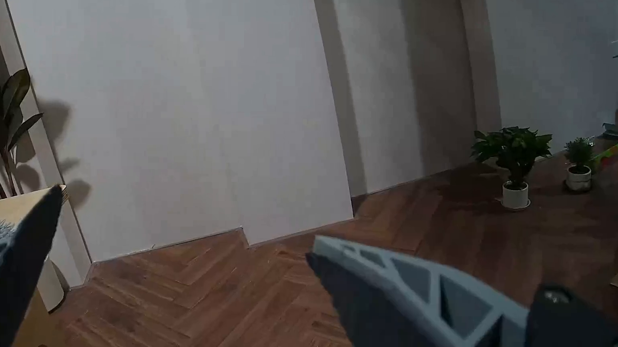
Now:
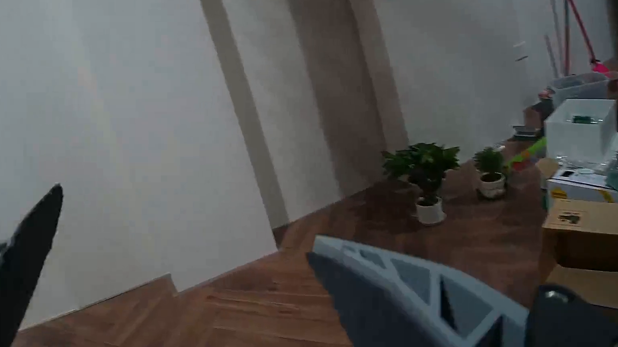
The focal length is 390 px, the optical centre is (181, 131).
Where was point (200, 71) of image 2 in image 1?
[297, 29]
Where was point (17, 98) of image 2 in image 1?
[115, 43]
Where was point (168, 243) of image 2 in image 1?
[246, 196]
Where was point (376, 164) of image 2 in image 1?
[464, 145]
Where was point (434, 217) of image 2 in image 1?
[518, 202]
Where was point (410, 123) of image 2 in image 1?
[505, 106]
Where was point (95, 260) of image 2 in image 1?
[172, 205]
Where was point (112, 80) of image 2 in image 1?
[209, 31]
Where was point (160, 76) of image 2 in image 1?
[256, 30]
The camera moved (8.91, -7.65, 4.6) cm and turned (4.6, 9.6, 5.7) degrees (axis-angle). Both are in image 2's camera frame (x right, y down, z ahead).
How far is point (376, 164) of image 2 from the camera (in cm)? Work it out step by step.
In image 1: (464, 145)
Lens distortion: too large to triangulate
Depth by eye ≈ 202.6 cm
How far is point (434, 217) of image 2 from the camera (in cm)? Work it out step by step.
In image 1: (518, 202)
Lens distortion: too large to triangulate
Depth by eye ≈ 149.9 cm
